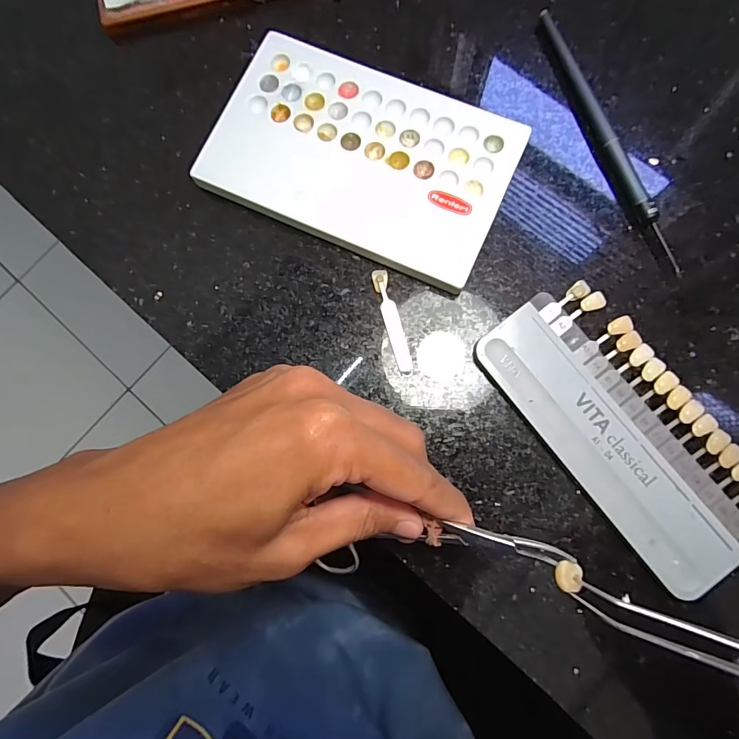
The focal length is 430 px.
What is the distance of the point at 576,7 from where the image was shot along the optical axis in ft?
0.794

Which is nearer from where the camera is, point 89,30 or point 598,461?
point 598,461

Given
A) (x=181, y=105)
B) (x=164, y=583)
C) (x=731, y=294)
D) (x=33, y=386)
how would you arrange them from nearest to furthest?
1. (x=164, y=583)
2. (x=731, y=294)
3. (x=181, y=105)
4. (x=33, y=386)

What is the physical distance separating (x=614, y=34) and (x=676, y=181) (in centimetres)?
9.2

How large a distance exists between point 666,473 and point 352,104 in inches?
9.45

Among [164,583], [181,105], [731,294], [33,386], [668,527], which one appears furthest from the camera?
[33,386]

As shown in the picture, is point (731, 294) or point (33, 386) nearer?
point (731, 294)

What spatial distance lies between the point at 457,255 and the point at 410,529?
0.131 metres

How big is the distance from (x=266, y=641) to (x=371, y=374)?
0.659 feet

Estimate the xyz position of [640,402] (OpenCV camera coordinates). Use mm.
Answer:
(129, 16, 206)

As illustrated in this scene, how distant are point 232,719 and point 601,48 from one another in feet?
1.363

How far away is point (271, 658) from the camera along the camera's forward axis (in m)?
0.278

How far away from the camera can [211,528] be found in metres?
0.135

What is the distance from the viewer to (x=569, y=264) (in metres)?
0.222

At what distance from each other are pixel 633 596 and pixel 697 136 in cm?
23.7

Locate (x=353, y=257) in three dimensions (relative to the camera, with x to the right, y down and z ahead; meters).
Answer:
(-0.008, -0.059, 0.227)

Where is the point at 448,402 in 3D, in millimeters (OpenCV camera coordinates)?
(40, 17, 215)

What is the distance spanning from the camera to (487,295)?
0.222 metres

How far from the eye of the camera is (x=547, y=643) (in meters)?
0.198

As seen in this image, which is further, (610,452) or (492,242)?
(492,242)

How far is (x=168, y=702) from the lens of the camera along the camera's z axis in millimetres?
212

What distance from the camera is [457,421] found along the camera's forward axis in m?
0.213

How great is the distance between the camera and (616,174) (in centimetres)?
22.6
